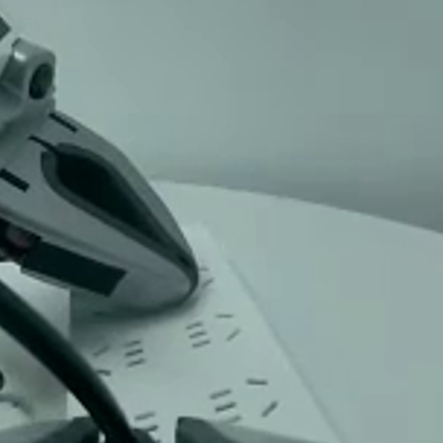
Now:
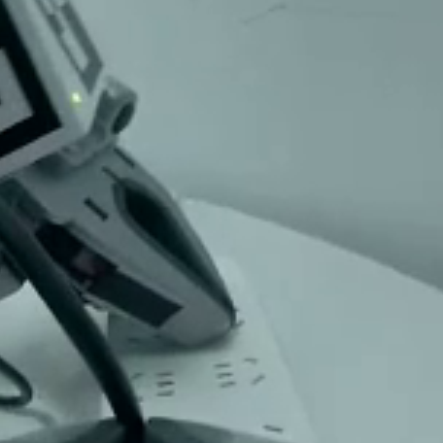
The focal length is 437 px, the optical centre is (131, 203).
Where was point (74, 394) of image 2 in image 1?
[42, 379]
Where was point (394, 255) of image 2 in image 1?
[362, 197]
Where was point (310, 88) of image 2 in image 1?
[249, 41]
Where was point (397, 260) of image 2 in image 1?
[366, 203]
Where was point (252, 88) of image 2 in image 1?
[191, 53]
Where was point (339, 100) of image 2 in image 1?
[280, 47]
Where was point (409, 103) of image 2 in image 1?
[351, 37]
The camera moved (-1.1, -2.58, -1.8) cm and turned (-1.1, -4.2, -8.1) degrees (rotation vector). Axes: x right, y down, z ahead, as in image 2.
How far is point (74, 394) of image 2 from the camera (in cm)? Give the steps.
Same point in image 1: (42, 379)
Lens distortion: too large to triangulate
Depth by eye ≈ 25.2 cm
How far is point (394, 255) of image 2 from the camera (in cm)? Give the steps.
Same point in image 1: (362, 197)
Lens distortion: too large to triangulate
Depth by eye ≈ 33.4 cm
